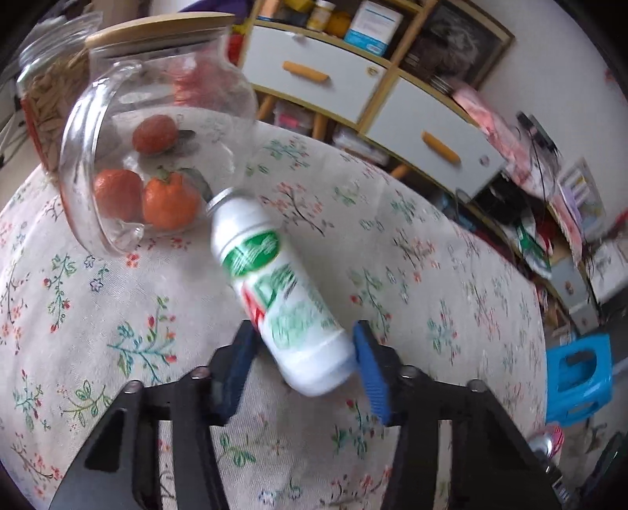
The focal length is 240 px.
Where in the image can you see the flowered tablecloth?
(98, 298)

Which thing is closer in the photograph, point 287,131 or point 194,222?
point 194,222

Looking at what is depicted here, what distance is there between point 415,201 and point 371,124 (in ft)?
1.376

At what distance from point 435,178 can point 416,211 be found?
465mm

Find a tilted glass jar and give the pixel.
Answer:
[153, 157]

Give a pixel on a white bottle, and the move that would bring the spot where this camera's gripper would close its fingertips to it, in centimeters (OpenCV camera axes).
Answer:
(281, 292), offset (-1.1, -2.1, -2.5)

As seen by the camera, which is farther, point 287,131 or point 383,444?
point 287,131

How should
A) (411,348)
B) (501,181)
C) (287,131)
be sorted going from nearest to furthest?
(411,348), (287,131), (501,181)

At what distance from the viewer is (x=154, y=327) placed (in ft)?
0.352

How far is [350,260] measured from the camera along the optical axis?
17.2 centimetres

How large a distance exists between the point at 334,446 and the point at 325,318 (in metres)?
0.079

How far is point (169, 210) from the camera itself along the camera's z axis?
116mm

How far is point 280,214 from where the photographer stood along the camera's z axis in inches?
6.74

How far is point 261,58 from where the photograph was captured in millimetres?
460

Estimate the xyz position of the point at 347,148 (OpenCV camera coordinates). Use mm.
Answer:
(115, -334, 638)

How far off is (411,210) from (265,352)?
0.198 m

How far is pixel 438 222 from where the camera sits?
0.241m

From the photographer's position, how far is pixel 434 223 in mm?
236

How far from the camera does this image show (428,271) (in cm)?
19.7

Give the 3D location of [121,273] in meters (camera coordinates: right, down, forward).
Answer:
(-0.112, 0.007, 0.113)
